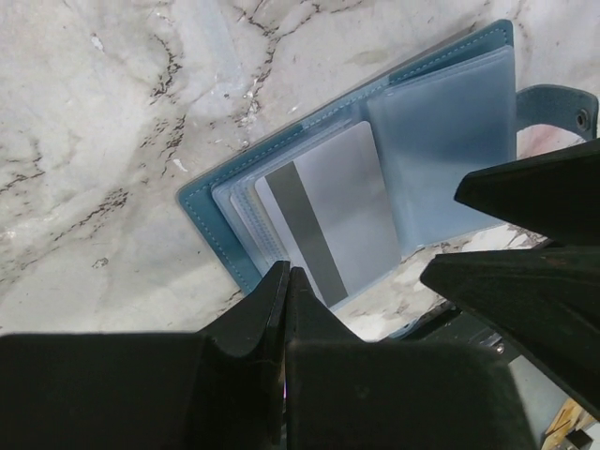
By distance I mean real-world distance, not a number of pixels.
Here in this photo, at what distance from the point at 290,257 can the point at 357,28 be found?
0.10m

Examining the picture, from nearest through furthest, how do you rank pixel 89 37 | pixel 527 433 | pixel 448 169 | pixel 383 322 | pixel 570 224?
pixel 527 433 → pixel 89 37 → pixel 570 224 → pixel 448 169 → pixel 383 322

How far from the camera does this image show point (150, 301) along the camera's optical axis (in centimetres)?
16.4

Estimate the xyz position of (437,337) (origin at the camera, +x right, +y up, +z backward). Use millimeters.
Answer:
(108, -87, -293)

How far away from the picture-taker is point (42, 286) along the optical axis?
5.54 inches

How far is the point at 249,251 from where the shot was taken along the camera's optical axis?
16.4cm

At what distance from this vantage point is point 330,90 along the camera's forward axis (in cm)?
15.1

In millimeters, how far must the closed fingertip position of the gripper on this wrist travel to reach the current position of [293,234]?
21

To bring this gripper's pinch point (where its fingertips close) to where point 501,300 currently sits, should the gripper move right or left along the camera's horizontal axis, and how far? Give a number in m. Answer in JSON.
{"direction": "right", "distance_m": 0.068}

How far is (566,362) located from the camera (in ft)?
0.36

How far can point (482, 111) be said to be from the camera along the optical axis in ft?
0.52

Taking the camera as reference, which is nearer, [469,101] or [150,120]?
[150,120]

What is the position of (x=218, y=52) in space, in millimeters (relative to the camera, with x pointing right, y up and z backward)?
(-29, 62, -127)

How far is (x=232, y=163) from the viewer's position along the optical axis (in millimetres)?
147

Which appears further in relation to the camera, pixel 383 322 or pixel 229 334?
pixel 383 322

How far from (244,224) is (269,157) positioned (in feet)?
0.10

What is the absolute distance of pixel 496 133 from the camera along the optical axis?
0.17m

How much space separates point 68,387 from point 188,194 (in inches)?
4.79

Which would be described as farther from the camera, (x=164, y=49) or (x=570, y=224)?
(x=570, y=224)

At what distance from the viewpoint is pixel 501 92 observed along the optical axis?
154 mm

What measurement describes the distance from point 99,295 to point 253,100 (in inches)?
4.03

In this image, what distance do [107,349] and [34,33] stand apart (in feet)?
0.38

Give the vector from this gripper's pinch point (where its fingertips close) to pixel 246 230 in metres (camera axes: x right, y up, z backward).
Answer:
(-0.018, 0.018, -0.007)

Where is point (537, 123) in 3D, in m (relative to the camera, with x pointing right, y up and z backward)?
(0.119, 0.054, -0.184)

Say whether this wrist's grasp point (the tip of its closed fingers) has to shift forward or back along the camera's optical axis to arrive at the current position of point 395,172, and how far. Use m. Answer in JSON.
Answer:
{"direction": "forward", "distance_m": 0.025}

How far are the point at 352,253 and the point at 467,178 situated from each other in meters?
0.06

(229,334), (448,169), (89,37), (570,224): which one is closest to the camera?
(229,334)
